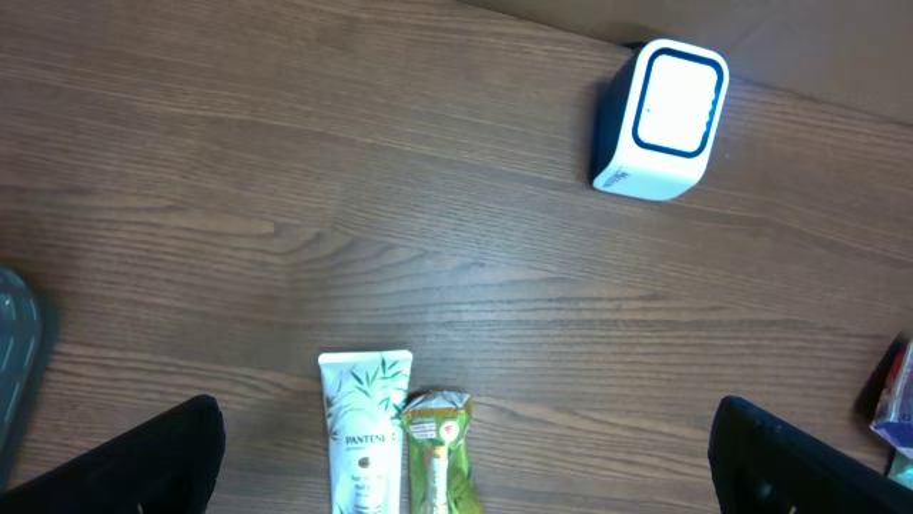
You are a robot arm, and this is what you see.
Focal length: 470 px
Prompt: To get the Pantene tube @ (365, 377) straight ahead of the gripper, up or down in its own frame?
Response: down

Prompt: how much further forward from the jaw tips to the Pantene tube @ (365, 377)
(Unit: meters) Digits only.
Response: 0.226

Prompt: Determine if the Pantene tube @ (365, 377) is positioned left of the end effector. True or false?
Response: True.

